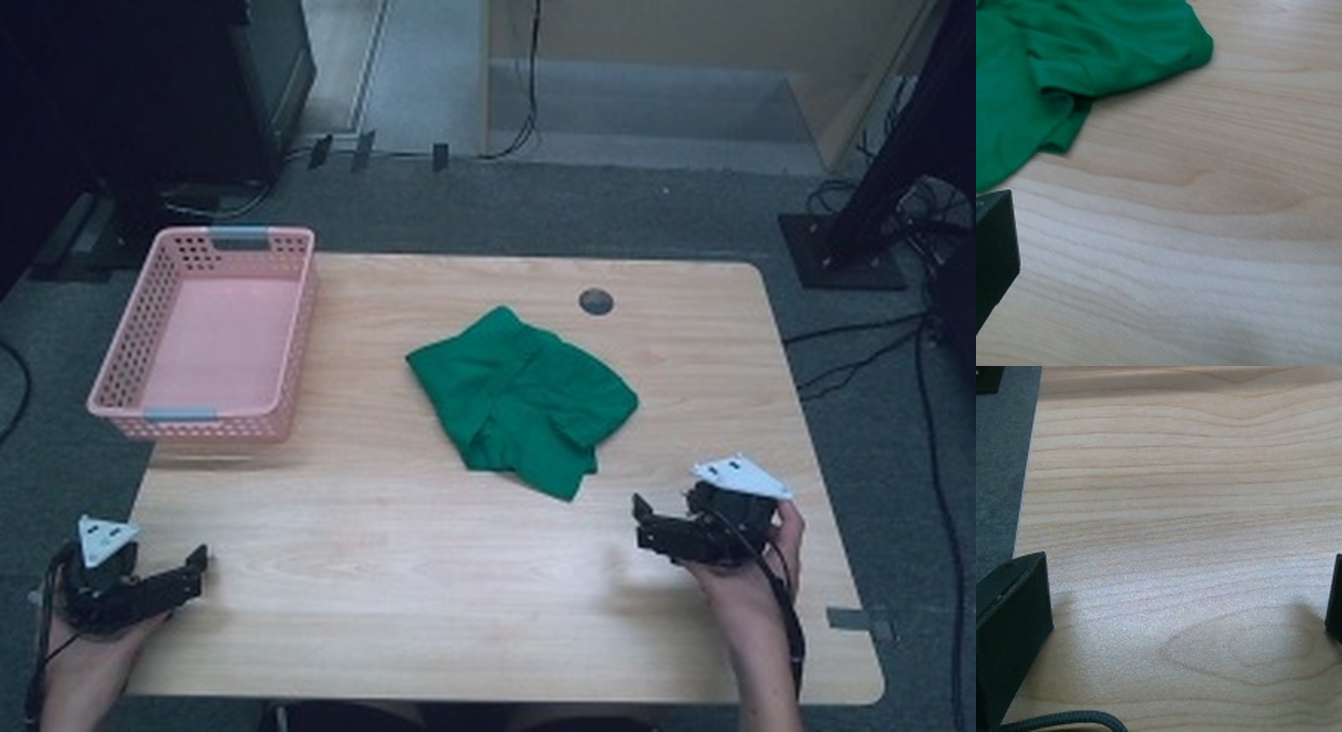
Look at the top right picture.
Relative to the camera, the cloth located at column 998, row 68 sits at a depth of 0.216 m.
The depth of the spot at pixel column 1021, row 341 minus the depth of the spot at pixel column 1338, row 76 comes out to -0.082 m.
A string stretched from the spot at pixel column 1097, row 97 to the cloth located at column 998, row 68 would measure 0.068 m.
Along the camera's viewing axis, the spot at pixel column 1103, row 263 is 0.156 m out.
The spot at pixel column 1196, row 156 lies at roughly 0.187 m from the camera.
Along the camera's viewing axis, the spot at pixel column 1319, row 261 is 0.157 m out.
